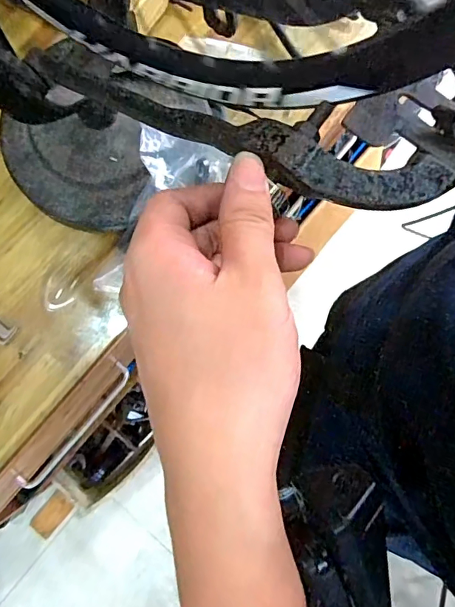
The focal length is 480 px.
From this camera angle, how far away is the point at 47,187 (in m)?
0.538

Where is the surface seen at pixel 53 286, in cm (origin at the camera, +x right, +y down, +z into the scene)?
(-20.6, -2.1, 56.3)

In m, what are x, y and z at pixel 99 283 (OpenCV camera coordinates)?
(-0.145, -0.024, 0.538)

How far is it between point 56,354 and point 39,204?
176 millimetres

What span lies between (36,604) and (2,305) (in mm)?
1103

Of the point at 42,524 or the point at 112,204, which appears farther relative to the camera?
the point at 42,524

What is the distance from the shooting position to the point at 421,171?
0.216 m

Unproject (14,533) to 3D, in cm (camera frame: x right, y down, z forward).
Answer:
(-57.8, 61.6, 131.3)

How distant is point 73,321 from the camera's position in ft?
1.840

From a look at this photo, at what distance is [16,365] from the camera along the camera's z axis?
0.554 m

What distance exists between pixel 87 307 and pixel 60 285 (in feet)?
0.138

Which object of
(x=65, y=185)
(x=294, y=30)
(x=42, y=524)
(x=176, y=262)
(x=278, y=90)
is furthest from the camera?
(x=42, y=524)

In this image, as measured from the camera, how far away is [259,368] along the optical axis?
16.5 cm

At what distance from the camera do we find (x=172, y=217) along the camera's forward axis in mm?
203

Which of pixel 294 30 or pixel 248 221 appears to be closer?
pixel 248 221

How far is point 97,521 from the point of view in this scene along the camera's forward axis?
1348mm

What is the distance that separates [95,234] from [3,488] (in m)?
0.357

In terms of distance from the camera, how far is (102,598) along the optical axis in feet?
4.343

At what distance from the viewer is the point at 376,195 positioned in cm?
21.6

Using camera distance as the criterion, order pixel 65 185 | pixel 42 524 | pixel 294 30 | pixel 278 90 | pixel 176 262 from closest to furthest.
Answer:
pixel 176 262, pixel 278 90, pixel 65 185, pixel 294 30, pixel 42 524

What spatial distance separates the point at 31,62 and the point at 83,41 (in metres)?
0.042

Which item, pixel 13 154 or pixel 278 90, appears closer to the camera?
pixel 278 90

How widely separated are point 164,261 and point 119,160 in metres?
0.395
